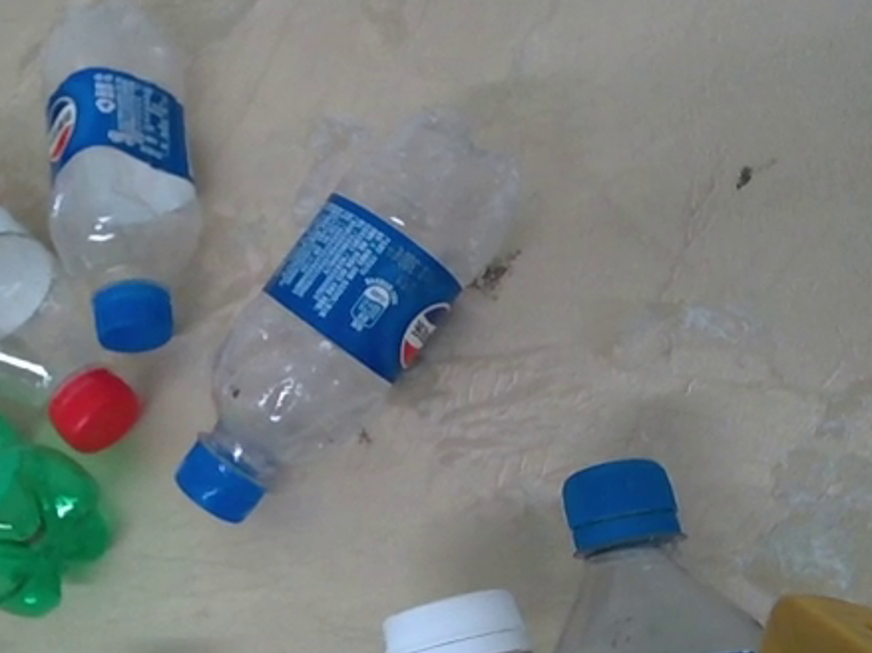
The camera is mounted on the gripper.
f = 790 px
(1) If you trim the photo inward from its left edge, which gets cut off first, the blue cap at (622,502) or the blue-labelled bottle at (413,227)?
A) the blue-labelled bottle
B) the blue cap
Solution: A
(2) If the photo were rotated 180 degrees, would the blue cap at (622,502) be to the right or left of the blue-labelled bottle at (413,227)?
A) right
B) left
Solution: B
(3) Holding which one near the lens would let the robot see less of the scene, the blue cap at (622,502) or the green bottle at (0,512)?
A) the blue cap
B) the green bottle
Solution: B
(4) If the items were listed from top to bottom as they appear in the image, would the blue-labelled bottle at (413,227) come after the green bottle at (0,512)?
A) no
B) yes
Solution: A
